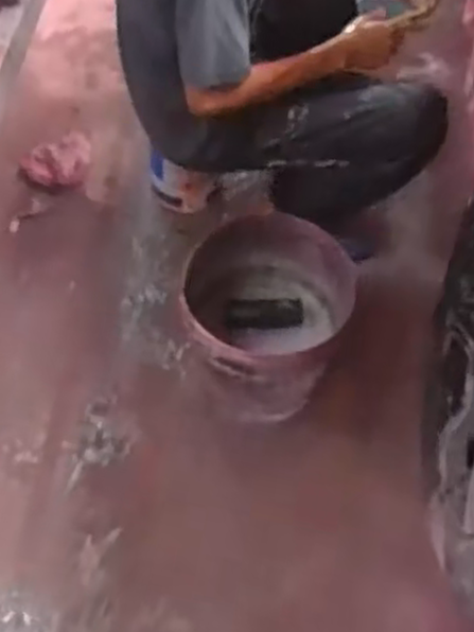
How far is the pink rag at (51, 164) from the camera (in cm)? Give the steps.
Endpoints: (19, 162), (90, 162)
True span ~ 15.9 cm
Apparent span = 90 - 19 = 71 px
Focal length ~ 810 px
Distance from the camera = focal length * true span / apparent span = 810 * 15.9 / 71 = 181.4 cm
